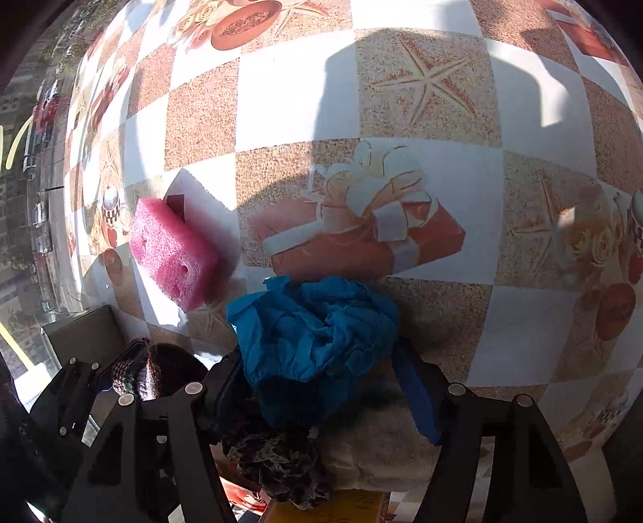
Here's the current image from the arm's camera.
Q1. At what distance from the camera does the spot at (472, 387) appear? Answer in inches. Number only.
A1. 5

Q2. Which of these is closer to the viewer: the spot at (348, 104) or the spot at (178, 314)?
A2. spot at (348, 104)

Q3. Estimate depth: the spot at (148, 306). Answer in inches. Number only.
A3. 7

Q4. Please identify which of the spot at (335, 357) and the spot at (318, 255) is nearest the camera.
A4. spot at (335, 357)

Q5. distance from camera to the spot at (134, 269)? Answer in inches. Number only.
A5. 7

